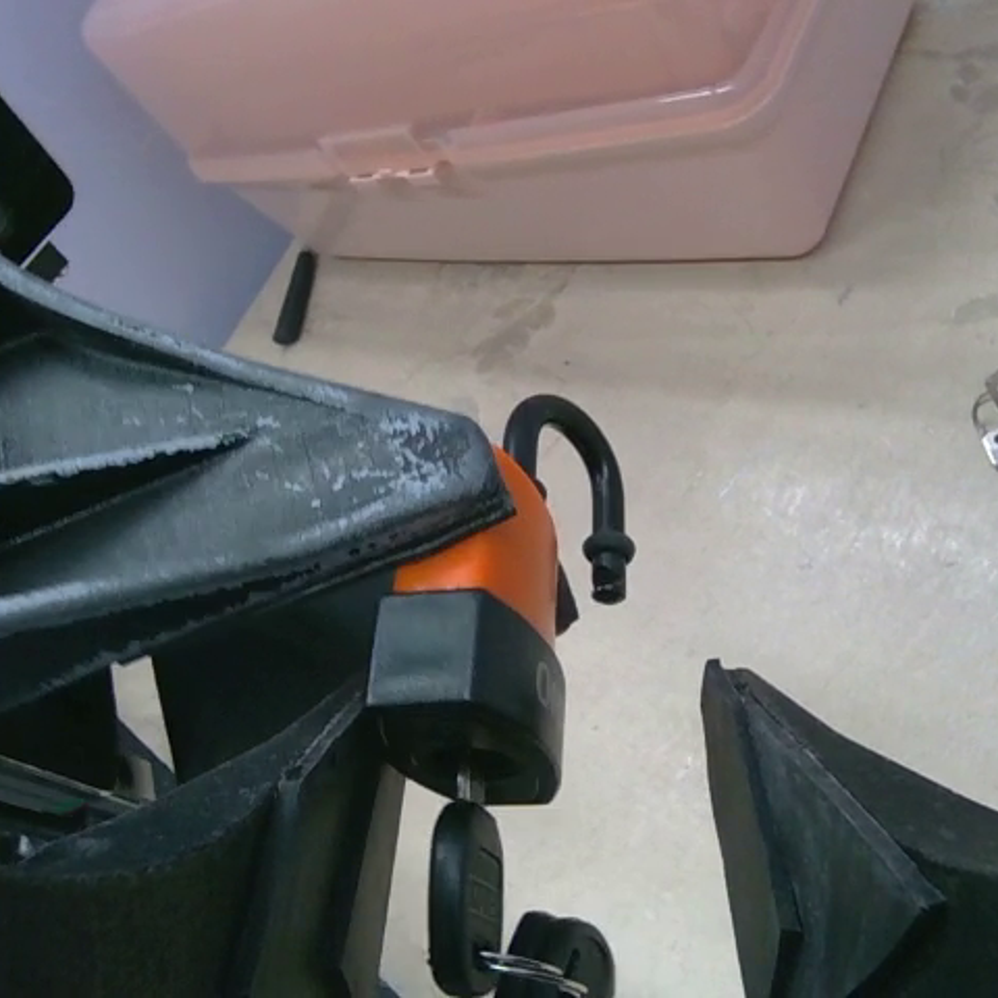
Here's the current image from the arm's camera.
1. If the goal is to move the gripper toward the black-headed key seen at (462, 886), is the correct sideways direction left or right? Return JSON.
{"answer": "left"}
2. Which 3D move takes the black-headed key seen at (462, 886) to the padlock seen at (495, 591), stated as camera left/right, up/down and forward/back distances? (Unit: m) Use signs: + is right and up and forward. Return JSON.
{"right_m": 0.004, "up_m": 0.039, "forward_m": 0.002}
